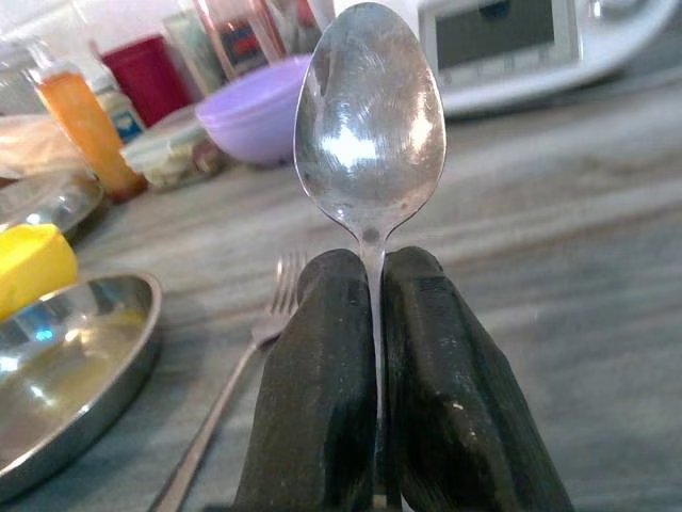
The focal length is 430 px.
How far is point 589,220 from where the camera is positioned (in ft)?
0.737

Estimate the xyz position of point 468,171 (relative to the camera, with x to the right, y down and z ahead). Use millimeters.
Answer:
(89, -56, 310)

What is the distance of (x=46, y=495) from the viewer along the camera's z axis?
192 mm

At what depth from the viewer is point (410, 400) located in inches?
2.43

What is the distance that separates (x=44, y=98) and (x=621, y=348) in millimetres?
583

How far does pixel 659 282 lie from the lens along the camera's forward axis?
0.179m

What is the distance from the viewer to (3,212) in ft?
1.469

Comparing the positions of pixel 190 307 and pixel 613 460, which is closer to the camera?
pixel 613 460

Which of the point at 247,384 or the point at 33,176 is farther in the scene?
the point at 33,176

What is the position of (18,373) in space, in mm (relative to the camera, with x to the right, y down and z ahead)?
(-199, 76, 263)

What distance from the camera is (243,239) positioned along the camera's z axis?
1.114ft

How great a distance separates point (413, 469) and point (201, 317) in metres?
0.224

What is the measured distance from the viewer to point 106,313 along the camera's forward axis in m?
0.275

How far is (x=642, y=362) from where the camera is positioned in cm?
15.3

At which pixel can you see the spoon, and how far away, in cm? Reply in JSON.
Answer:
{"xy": [369, 127], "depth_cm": 11.4}

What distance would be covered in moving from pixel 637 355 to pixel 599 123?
209mm

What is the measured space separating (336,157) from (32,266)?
0.284m

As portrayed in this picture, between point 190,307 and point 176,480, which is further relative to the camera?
point 190,307
